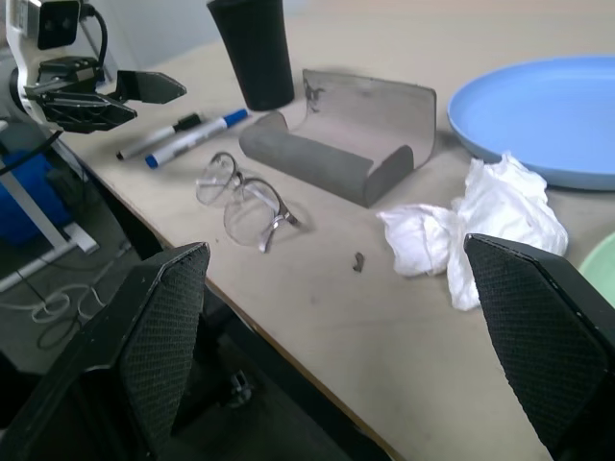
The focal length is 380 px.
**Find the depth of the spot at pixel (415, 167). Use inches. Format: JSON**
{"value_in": 12.0}

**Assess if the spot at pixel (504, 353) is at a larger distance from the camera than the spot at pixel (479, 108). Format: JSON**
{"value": false}

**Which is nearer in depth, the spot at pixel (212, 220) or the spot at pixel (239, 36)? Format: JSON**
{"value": "spot at pixel (212, 220)"}

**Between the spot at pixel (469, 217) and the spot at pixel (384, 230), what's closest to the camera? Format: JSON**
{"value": "spot at pixel (469, 217)"}

